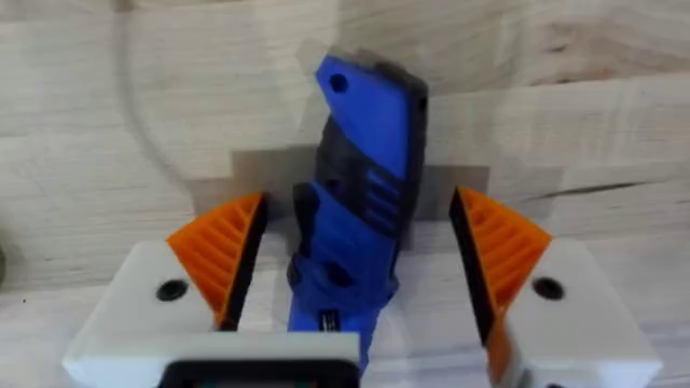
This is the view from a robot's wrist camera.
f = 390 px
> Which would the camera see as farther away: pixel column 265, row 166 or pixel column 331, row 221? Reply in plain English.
Pixel column 265, row 166 is the farther one.
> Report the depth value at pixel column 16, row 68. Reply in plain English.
Estimated at 6.4 inches.
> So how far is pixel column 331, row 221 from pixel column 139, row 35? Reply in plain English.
That's roughly 4.3 inches.
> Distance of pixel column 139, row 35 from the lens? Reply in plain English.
Looks like 6.3 inches.
